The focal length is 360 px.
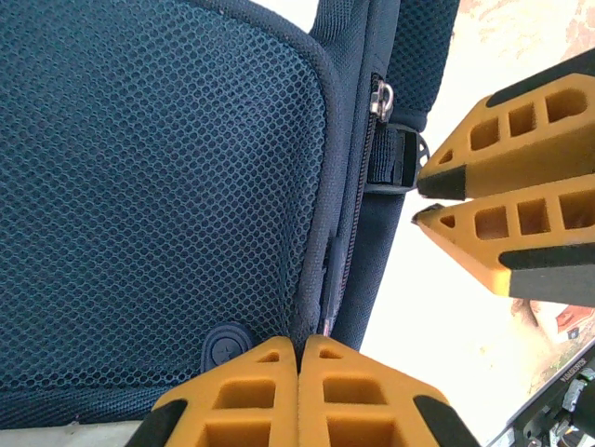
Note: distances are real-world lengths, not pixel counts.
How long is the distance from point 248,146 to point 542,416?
0.460 m

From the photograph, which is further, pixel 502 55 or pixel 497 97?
pixel 502 55

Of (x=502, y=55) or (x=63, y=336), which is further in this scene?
(x=502, y=55)

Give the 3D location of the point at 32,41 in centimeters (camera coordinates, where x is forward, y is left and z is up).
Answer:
(9.3, 6.8, 4.6)

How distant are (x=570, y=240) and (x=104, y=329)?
0.139 meters

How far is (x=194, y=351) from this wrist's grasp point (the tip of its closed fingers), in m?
0.042

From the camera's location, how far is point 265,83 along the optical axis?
0.113 m

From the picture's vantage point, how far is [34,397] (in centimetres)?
10.7

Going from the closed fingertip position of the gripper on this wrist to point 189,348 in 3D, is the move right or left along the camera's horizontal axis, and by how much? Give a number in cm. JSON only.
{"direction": "left", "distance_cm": 3.5}

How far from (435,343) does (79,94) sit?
0.294 metres

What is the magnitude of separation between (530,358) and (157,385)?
15.54 inches

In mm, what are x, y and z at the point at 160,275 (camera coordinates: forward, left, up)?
(114, 42, -17)

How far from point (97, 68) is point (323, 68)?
6.4 centimetres

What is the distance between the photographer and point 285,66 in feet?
0.365

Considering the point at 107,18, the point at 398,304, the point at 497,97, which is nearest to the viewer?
the point at 107,18

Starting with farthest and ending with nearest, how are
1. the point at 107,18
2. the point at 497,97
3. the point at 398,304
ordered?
the point at 398,304 > the point at 497,97 > the point at 107,18

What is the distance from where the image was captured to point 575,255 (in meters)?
0.095

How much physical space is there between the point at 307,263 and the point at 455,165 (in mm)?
66

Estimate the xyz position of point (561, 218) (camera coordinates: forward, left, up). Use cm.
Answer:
(10.3, -7.7, 0.1)

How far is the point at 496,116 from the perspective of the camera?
0.124m

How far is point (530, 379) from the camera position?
1.241 feet

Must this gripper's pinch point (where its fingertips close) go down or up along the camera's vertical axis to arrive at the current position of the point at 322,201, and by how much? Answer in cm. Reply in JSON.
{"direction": "up", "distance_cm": 4.0}

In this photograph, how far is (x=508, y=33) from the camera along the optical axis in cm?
26.6

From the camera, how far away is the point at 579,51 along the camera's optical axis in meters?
0.310

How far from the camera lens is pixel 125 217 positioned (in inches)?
4.27

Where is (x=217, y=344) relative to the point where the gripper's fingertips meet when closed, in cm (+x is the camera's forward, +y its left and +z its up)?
(2.1, 2.5, -0.5)
